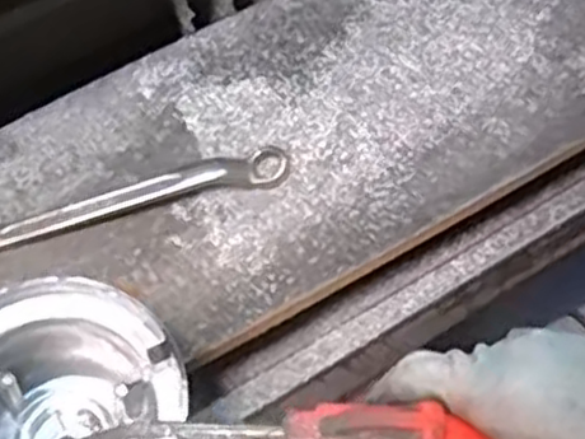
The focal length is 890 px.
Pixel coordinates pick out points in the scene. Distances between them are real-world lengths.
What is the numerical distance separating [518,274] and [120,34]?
0.290 m

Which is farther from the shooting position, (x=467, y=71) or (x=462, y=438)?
(x=467, y=71)

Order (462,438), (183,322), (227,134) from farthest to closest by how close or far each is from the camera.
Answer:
1. (227,134)
2. (183,322)
3. (462,438)

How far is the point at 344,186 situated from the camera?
0.485 m

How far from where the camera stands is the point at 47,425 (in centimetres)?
38.3

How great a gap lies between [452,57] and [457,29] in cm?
2.3

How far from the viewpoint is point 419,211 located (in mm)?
478

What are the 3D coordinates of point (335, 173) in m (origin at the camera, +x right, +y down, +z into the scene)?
(0.024, -0.025, 0.489)

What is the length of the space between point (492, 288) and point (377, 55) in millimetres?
169

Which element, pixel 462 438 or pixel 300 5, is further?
pixel 300 5

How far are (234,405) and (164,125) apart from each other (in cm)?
16.1

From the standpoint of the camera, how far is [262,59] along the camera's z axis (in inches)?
20.63

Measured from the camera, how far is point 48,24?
1.577 ft

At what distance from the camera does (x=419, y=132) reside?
49.9 cm

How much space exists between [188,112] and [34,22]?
95 mm

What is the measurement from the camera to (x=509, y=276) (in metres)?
0.575

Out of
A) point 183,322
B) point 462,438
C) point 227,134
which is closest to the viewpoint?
point 462,438

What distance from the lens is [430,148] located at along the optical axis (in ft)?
1.624

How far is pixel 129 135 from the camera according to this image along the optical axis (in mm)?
500

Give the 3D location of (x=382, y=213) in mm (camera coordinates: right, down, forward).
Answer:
(48, -3, 478)

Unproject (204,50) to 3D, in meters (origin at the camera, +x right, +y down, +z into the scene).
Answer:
(-0.052, -0.101, 0.528)
